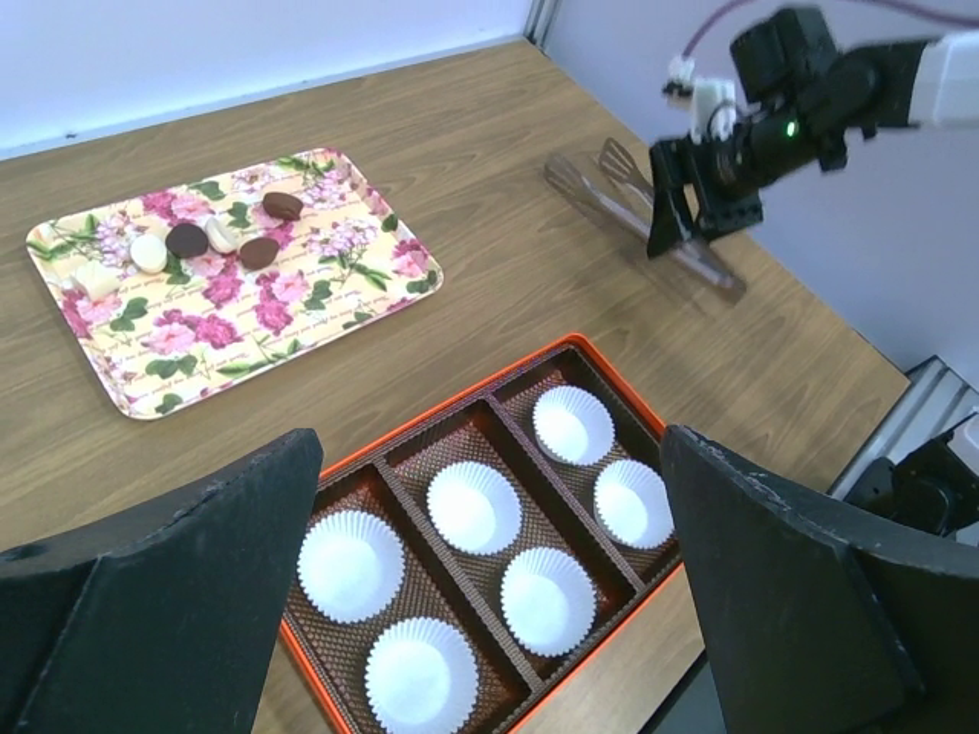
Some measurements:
Based on the photo, the length of the flowered tray is estimated at 29.6 centimeters.
The actual distance between the paper cup at (x=422, y=676) and the flowered tray at (x=185, y=332) is close to 32.2 centimeters.
Looking through the camera, the flowered tray is about 48.1 centimeters away.
